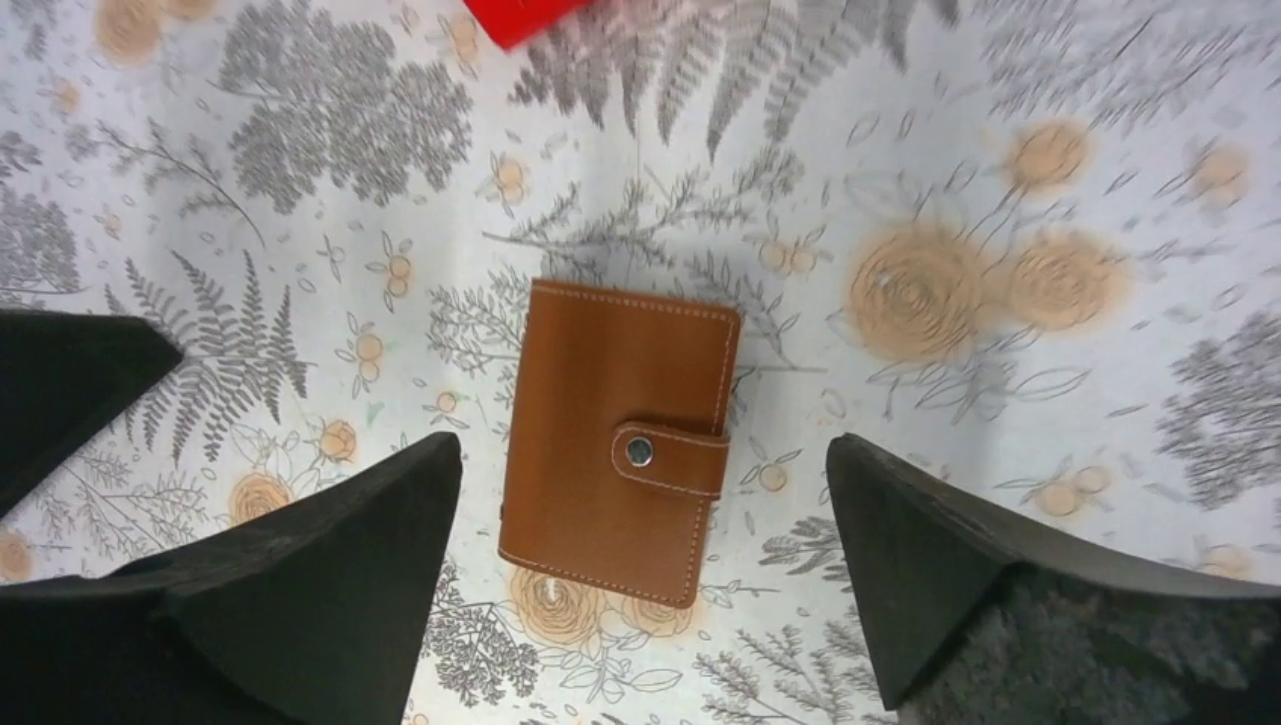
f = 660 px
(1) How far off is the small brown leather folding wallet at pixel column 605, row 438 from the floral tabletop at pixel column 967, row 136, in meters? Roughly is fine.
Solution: I'd say 0.15 meters.
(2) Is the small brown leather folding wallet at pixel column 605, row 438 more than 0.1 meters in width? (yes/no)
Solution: no
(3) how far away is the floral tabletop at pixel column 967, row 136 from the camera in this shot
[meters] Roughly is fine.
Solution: 0.20 meters from the camera.
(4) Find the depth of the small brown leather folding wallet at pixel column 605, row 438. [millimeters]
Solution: Approximately 226 millimeters.
